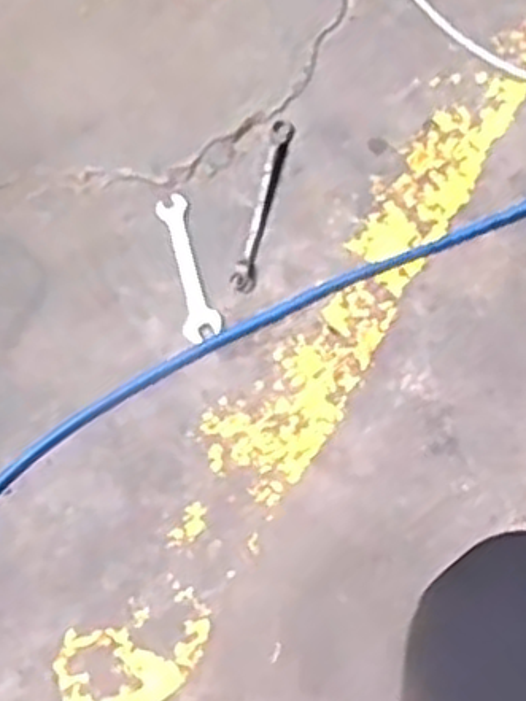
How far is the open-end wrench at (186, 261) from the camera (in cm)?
102.8
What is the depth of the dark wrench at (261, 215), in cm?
103.3
